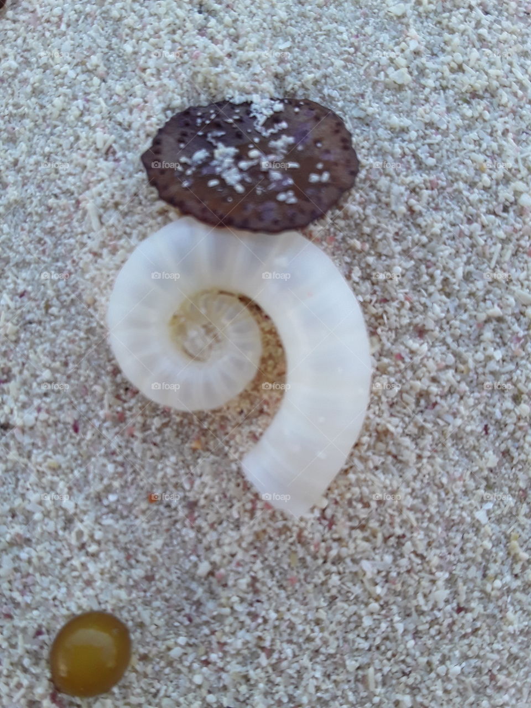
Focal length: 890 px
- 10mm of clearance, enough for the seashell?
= no
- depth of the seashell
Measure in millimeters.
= 72
